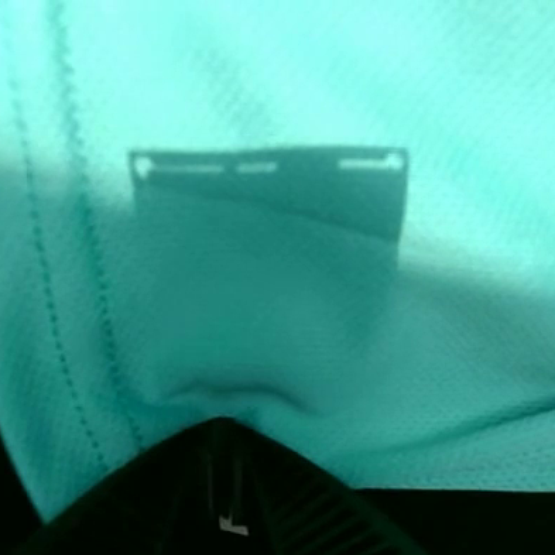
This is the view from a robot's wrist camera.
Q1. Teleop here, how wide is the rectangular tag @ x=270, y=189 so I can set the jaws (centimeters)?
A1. 4.7 cm.

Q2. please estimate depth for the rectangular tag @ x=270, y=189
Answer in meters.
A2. 0.107 m.

